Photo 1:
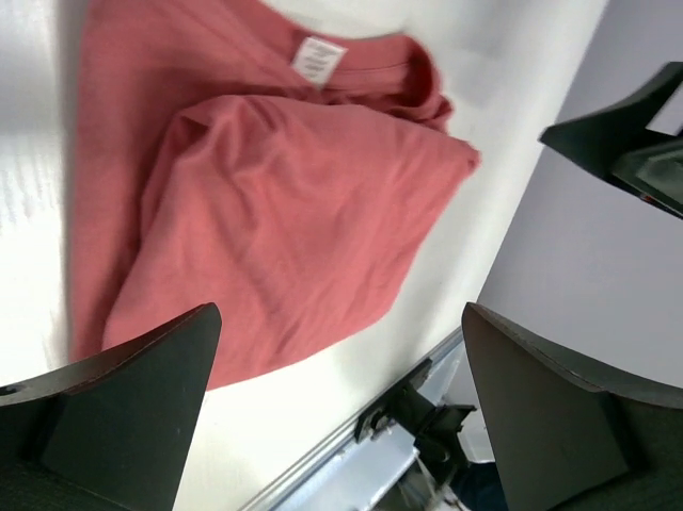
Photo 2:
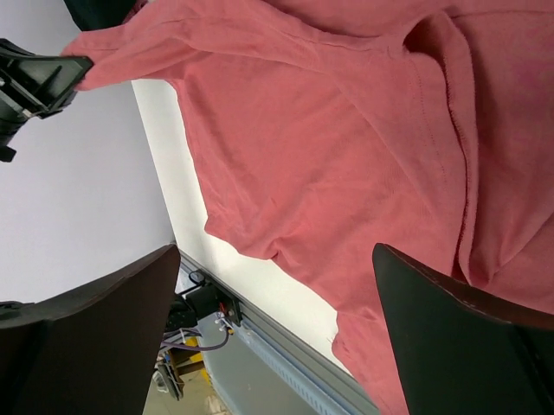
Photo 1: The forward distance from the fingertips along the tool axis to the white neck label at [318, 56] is 14.5cm.
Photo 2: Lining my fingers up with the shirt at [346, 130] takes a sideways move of 6.1cm right.
